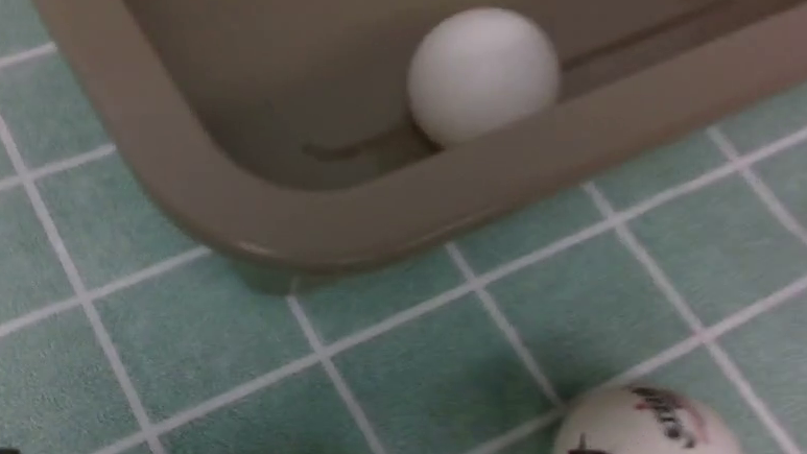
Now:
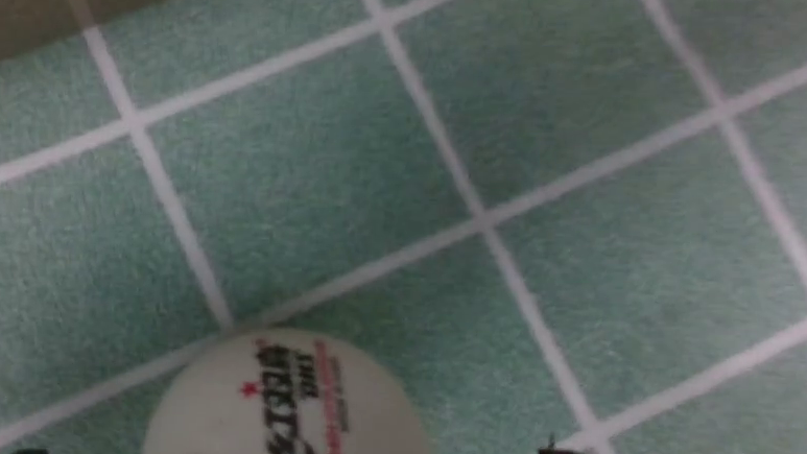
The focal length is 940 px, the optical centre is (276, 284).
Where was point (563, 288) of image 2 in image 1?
[763, 375]
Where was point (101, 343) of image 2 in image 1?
[487, 415]
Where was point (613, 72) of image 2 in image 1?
[761, 245]
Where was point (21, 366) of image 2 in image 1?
[441, 430]
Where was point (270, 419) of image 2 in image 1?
[657, 417]
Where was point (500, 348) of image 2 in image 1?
[733, 412]
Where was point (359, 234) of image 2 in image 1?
[630, 345]
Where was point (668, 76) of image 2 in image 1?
[796, 247]
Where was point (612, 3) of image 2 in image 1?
[751, 206]
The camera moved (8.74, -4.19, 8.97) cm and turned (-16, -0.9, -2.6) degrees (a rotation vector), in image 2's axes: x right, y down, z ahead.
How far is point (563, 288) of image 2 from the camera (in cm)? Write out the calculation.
In image 1: (763, 375)
Lens distortion: small
With the camera's turn undone = (763, 375) rotated by (16, 0.9, 2.6) degrees = (788, 133)
Disparity in x = 788 - 563 = 225 px
Pixels from centre = 788 - 276 = 512 px
Depth = (focal length × move right - pixels from centre × move ahead) / disparity = (940 × 8.74 - 512 × 8.97) / 225 = (8215.6 - 4592.64) / 225 = 3622.96 / 225 = 16.1 cm
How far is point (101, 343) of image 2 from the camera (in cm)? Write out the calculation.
In image 1: (487, 415)
Lens distortion: small
With the camera's turn undone = (487, 415) rotated by (16, 0.9, 2.6) degrees = (502, 161)
Disparity in x = 502 - 101 = 401 px
Pixels from centre = 502 - 276 = 226 px
Depth = (focal length × move right - pixels from centre × move ahead) / disparity = (940 × 8.74 - 226 × 8.97) / 401 = (8215.6 - 2027.22) / 401 = 6188.38 / 401 = 15.4 cm
